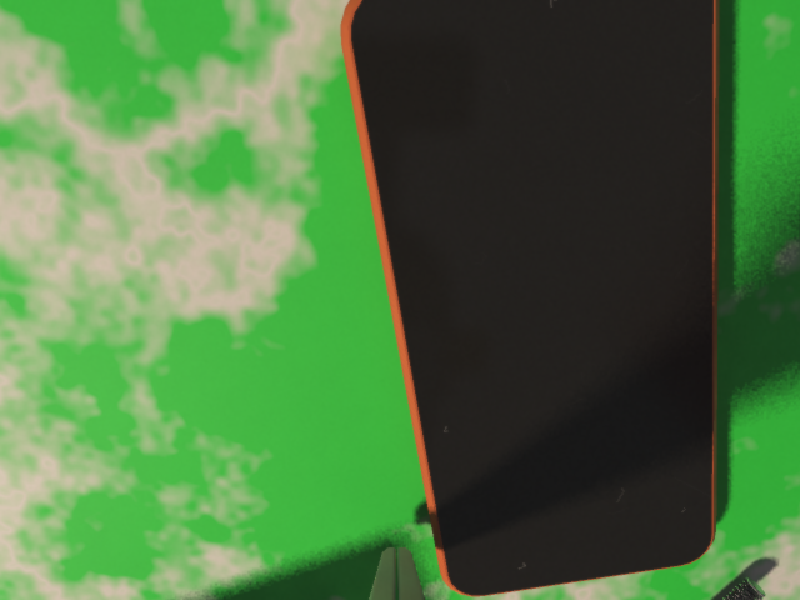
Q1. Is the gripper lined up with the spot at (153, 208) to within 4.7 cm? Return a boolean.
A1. false

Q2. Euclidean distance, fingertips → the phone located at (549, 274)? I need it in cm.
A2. 7.9 cm

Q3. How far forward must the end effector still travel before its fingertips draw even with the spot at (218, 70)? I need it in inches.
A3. 0.3 in

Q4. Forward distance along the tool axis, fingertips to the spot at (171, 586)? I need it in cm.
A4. 0.7 cm

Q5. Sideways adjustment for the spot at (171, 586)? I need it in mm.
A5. left by 60 mm

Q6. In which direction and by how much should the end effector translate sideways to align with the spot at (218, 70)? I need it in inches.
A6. left by 1.4 in

